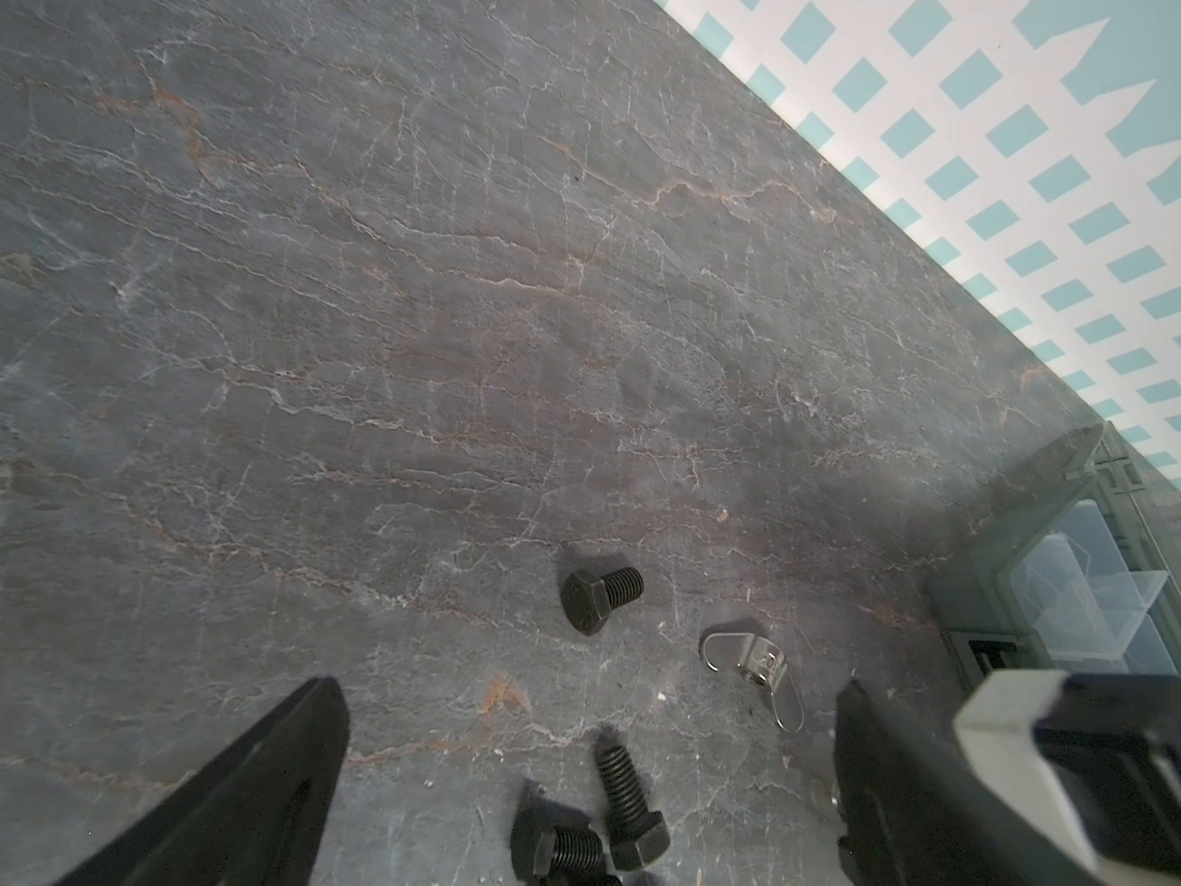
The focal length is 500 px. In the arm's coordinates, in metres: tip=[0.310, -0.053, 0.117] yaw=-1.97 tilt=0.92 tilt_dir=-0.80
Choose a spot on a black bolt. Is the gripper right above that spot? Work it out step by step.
Black bolt: at (591, 595)
Where the gripper would land: (447, 671)
Offset right in the picture ≈ 0.050 m
Offset up in the picture ≈ 0.025 m
Picture right, in the arm's axes = (cos(yaw), sin(yaw)) = (cos(-1.97), sin(-1.97)) = (-0.389, -0.921)
Picture up, in the arm's axes = (-sin(yaw), cos(yaw)) = (0.921, -0.389)
Move = offset right * picture right + offset up * picture up = 0.050 * (-0.389, -0.921) + 0.025 * (0.921, -0.389) = (0.004, -0.056) m
New position = tip + move = (0.310, -0.053) + (0.004, -0.056) = (0.314, -0.109) m
Distance to move = sqrt(0.004^2 + (-0.056)^2) = 0.056 m
Lined up (within 0.02 m)? 0.056 >= 0.02, so no
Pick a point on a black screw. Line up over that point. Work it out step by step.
Black screw: at (547, 847)
Where the gripper would land: (447, 671)
Offset right in the picture ≈ 0.033 m
Offset up in the picture ≈ -0.051 m
Picture right, in the arm's axes = (cos(yaw), sin(yaw)) = (cos(-1.97), sin(-1.97)) = (-0.389, -0.921)
Picture up, in the arm's axes = (-sin(yaw), cos(yaw)) = (0.921, -0.389)
Move = offset right * picture right + offset up * picture up = 0.033 * (-0.389, -0.921) + (-0.051) * (0.921, -0.389) = (-0.060, -0.011) m
New position = tip + move = (0.310, -0.053) + (-0.060, -0.011) = (0.250, -0.064) m
Distance to move = sqrt((-0.060)^2 + (-0.011)^2) = 0.061 m
Lined up before moving (within 0.02 m)? 0.061 >= 0.02, so no
